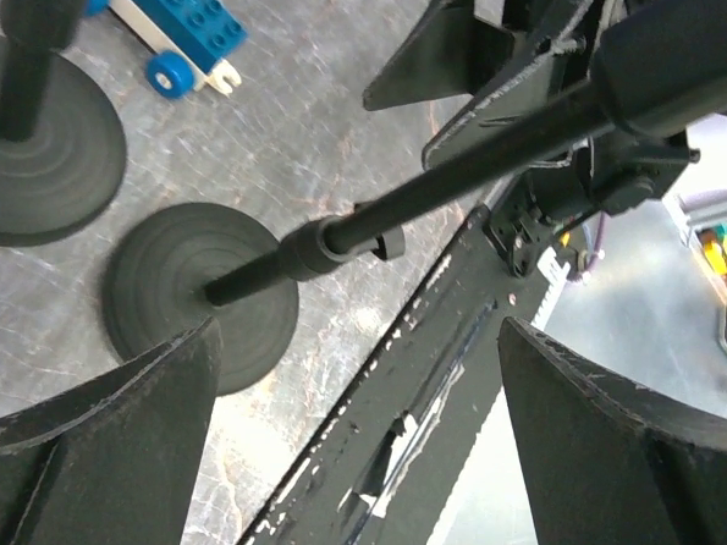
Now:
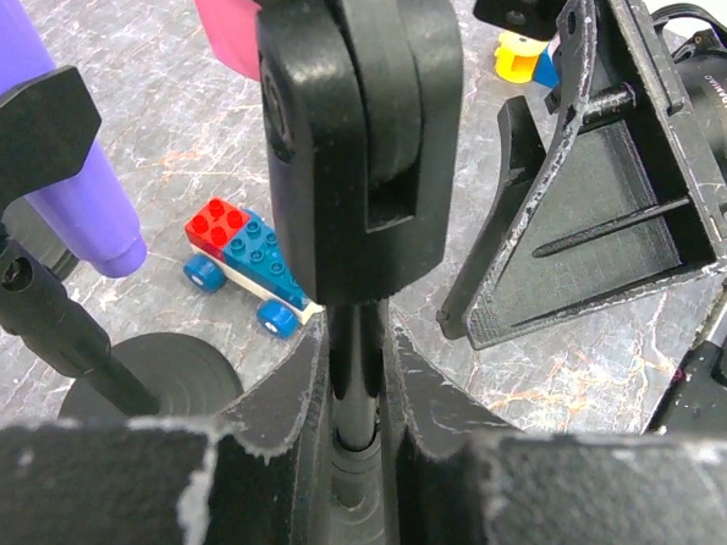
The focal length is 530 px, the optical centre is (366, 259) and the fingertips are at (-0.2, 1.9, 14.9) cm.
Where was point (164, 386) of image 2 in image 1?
[48, 105]
